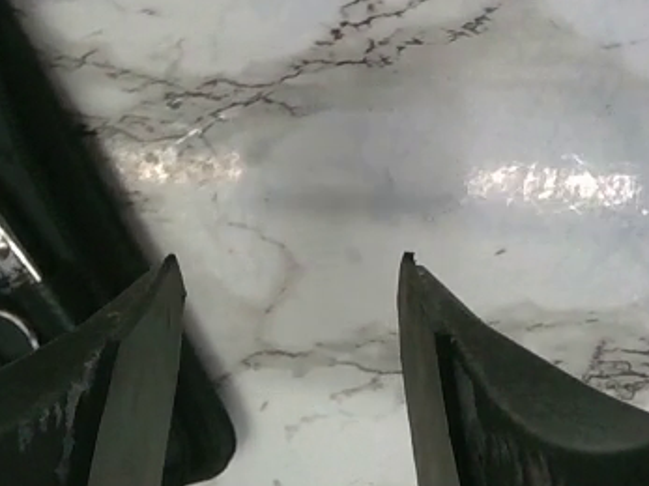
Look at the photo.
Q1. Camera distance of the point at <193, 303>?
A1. 20.8cm

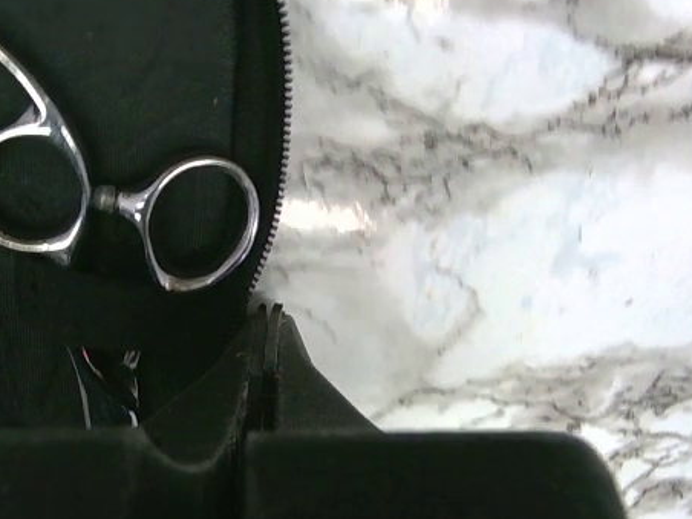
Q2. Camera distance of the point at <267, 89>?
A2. 12.7cm

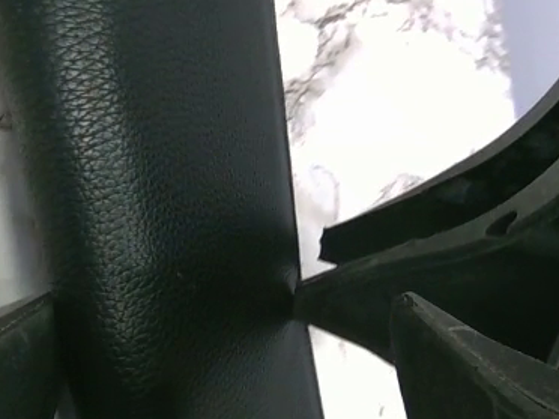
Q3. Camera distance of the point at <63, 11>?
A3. 12.9cm

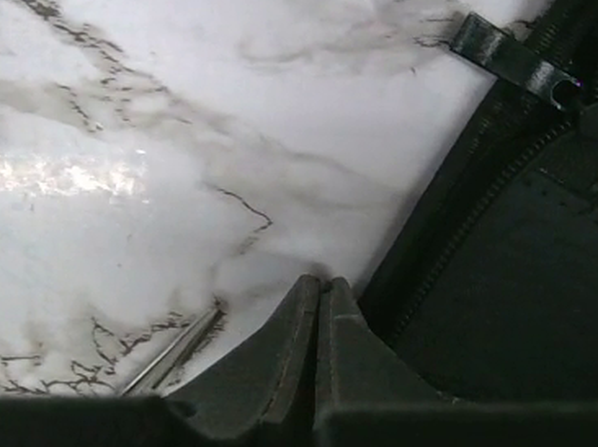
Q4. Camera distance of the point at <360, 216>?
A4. 14.7cm

